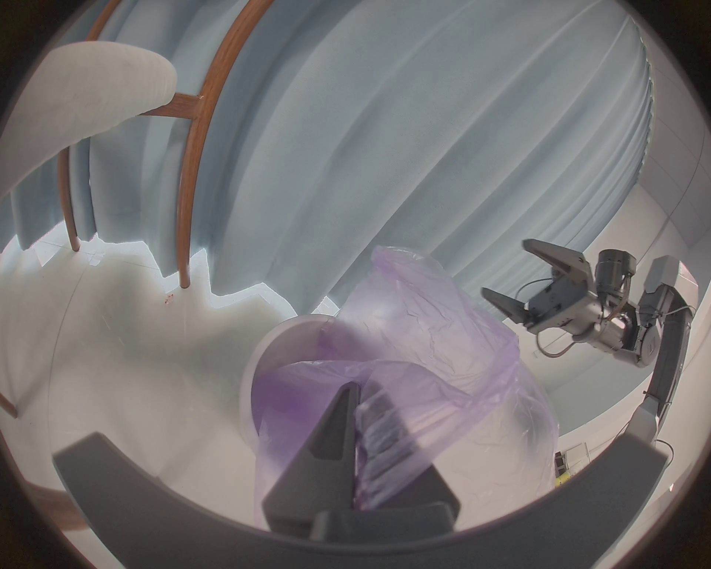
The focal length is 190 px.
Operator: Is the point at 521,195 less than 30 in from the camera? (Y/N)
Robot: Y
Operator: i need the depth for the point at 192,366
(in inches)
Robot: approximately 11.3 in
Operator: Would you say the point at 462,203 or the point at 396,149 is farther from the camera?
Robot: the point at 462,203
Operator: From this vantage point, how far off is the point at 513,279? (in inches)
Robot: approximately 36.5 in
Operator: Distance of the point at 317,165 from the lens? (in inches)
Robot: approximately 12.3 in
Operator: I'd like to know the distance between the point at 521,195 and the point at 337,199. (in inches)
Robot: approximately 21.1 in
Operator: Please give distance of the point at 513,279 from the point at 462,203. (in inches)
Robot: approximately 34.9 in
Operator: Tell me the distance from the viewpoint to the point at 337,199. (in inches)
Robot: approximately 13.7 in
